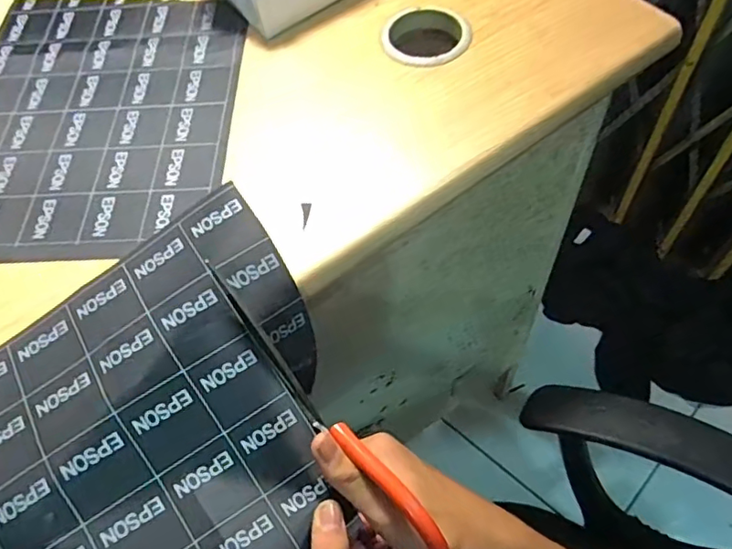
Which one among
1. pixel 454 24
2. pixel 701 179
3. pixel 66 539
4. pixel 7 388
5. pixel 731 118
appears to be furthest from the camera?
pixel 701 179

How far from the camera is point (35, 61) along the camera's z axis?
0.478m

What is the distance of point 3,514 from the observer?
28.8 centimetres

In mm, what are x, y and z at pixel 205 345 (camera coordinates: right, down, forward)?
(-88, 40, 316)

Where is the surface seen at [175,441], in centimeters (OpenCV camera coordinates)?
(-10.2, 9.0, 30.4)

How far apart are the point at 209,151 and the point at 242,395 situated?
0.182 metres

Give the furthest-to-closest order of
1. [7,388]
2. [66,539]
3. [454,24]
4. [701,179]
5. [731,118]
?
1. [701,179]
2. [731,118]
3. [454,24]
4. [7,388]
5. [66,539]

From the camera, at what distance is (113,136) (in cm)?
42.6

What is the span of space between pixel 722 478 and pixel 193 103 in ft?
1.576

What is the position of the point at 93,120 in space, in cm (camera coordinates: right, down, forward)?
(-19.7, -11.0, 43.7)

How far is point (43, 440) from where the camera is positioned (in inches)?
11.78

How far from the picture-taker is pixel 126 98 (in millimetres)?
448

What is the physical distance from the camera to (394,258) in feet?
1.447

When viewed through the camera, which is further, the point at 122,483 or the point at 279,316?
the point at 279,316

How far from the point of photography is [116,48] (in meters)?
0.476

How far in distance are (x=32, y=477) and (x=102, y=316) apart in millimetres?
90

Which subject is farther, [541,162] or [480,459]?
[480,459]

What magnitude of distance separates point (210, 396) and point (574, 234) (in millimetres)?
963

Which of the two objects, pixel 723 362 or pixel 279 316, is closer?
pixel 279 316

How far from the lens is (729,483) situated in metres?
0.403

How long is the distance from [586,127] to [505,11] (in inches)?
4.50

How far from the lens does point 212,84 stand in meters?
0.444
